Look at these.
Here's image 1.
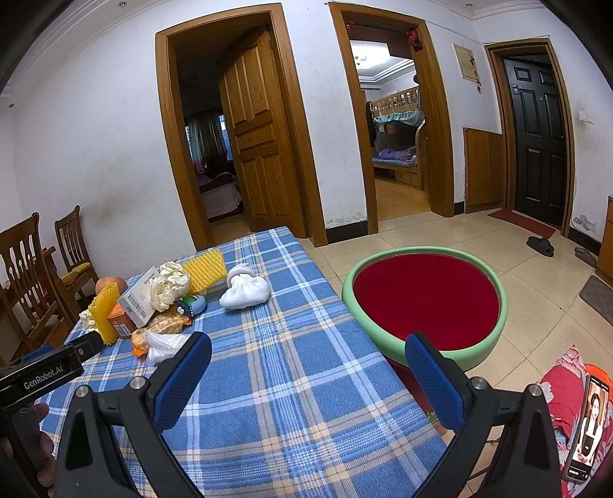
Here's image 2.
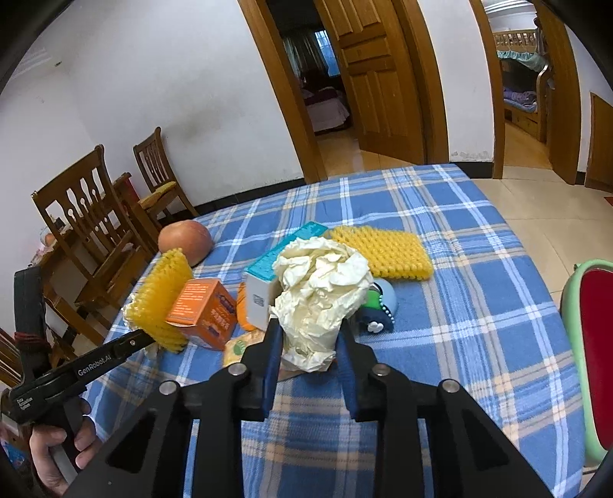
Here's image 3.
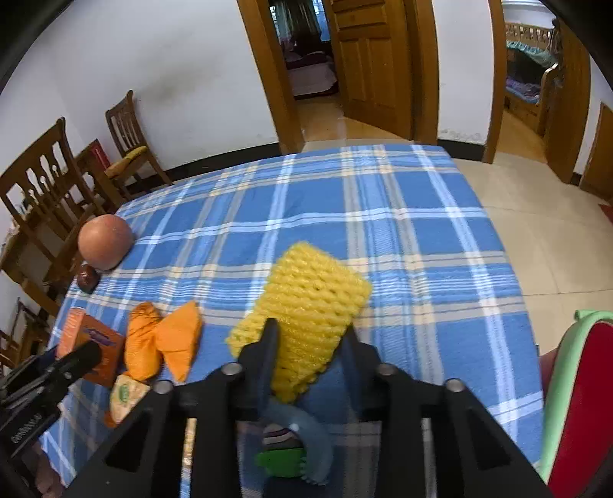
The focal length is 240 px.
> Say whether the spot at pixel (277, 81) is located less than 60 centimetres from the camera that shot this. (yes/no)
no
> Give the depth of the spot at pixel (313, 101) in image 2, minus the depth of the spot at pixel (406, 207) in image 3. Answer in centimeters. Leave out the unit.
265
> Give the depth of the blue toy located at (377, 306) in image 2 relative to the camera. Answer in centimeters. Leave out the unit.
16
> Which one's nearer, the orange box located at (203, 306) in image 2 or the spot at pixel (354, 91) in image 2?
orange box located at (203, 306) in image 2
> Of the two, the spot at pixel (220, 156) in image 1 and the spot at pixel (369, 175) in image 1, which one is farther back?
spot at pixel (220, 156) in image 1
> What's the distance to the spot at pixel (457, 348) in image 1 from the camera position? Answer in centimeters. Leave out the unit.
37
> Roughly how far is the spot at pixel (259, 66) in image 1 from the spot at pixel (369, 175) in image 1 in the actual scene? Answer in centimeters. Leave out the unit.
132
